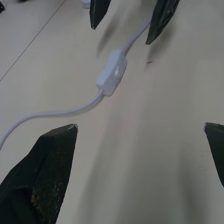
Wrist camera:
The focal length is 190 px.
> Camera-to-switch at (111,72) range?
Depth: 215 millimetres.
> distance from camera to the spot at (220,131)?
82 millimetres or so.
> How far away from the viewer does the spot at (67,160) sit?
Depth: 88 millimetres.
> Identify the one closer to the camera: the spot at (175,96) or the spot at (210,143).
The spot at (210,143) is nearer.
